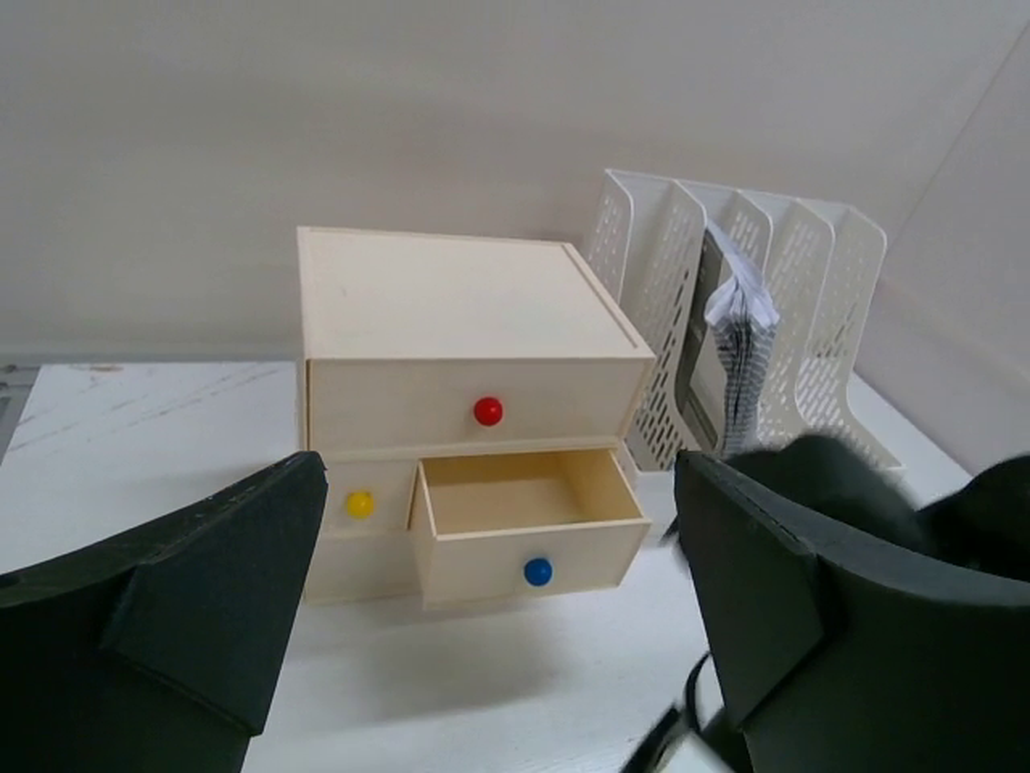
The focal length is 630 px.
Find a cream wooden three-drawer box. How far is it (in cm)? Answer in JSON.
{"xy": [473, 371], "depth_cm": 39.0}
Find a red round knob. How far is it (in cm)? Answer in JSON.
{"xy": [488, 411], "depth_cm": 40.5}
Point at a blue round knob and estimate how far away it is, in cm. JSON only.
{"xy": [538, 570], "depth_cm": 41.6}
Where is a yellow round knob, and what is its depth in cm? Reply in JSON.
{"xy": [359, 503], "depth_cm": 42.6}
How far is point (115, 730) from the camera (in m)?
0.074
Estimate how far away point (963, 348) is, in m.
0.848
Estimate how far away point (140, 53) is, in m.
0.528
